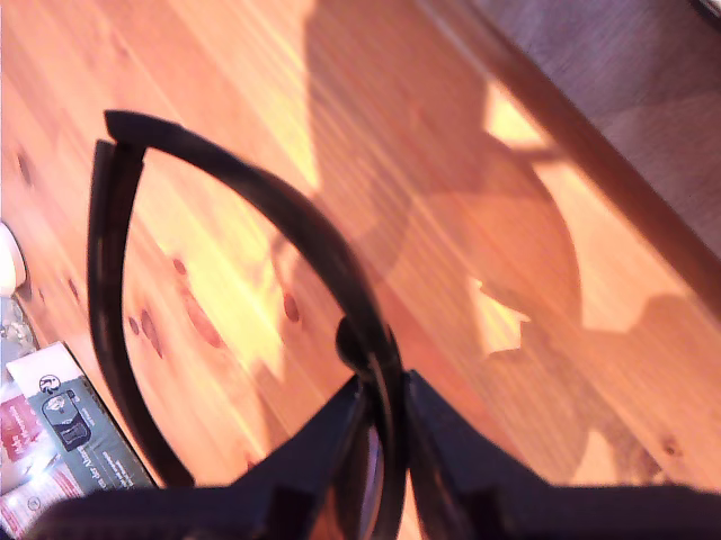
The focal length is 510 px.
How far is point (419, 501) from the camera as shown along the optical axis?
0.364ft

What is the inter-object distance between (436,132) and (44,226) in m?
0.42

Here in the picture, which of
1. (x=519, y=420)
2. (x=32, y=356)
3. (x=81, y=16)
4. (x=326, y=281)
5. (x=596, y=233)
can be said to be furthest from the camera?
(x=32, y=356)

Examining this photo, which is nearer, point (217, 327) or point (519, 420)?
point (519, 420)

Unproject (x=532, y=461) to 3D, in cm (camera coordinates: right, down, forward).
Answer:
(6.2, 7.0, 19.4)

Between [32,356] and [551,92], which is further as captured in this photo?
[32,356]

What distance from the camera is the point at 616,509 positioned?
0.176ft

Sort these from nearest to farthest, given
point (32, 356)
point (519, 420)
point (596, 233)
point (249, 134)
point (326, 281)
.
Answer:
point (326, 281) → point (596, 233) → point (519, 420) → point (249, 134) → point (32, 356)

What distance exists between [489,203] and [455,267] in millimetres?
29

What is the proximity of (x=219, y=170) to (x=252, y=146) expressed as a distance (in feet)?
0.47

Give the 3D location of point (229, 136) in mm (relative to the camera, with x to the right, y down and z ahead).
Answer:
(-67, -67, 247)

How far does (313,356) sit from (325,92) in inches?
5.10

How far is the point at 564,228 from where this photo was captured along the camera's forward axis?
0.16 m

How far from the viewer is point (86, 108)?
0.33 meters

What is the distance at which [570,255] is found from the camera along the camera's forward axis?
15.8 centimetres

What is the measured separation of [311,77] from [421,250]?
0.08 meters

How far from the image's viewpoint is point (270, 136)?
0.748 feet

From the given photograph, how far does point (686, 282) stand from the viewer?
5.55 inches

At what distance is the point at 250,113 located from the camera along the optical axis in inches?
9.10

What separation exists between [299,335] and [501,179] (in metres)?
0.14

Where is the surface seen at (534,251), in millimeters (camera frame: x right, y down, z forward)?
(54, -8, 165)

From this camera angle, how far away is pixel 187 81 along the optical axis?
25.4cm

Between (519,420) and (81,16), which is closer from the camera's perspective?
(519,420)
